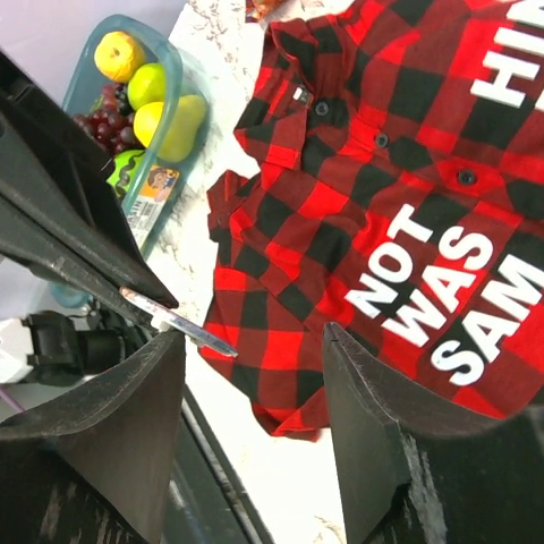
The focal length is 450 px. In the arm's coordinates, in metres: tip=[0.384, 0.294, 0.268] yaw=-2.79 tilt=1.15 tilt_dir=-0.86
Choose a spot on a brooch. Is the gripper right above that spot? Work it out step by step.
Brooch: at (177, 322)
Spot straight below the gripper: (461, 334)
Error right in the picture ≈ -0.017 m
Error up in the picture ≈ 0.004 m
Picture right, in the arm's axes = (cos(yaw), sin(yaw)) = (cos(-2.79), sin(-2.79)) = (-0.939, -0.344)
Picture up, in the arm's axes = (-sin(yaw), cos(yaw)) = (0.344, -0.939)
Move = error right · picture right + error up · picture up = -0.017 · (-0.939, -0.344) + 0.004 · (0.344, -0.939) = (0.017, 0.002) m
Target = tip + move = (0.384, 0.294) + (0.017, 0.002) = (0.401, 0.296) m
Length of the move = √(0.017² + 0.002²) = 0.017 m
Lined up (within 0.02 m)? 0.017 < 0.02, so yes
